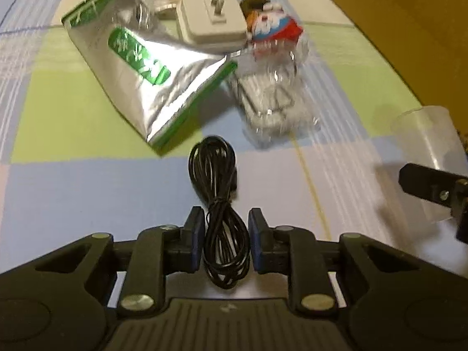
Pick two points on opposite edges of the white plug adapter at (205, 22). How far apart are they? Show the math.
True span ≈ 6.2 cm
Opposite edges: (178, 25), (244, 18)
Span in pixels = √((244 - 178)² + (25 - 18)²) = 66 px
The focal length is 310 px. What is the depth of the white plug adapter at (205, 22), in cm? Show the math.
Distance from the camera = focal length × true span / span in pixels = 310 × 6.2 / 66 = 29.1 cm
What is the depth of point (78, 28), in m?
0.26
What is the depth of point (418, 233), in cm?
20.6
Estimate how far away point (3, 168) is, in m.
0.18
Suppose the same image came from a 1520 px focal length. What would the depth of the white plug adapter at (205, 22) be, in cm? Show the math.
Distance from the camera = focal length × true span / span in pixels = 1520 × 6.2 / 66 = 142.8 cm
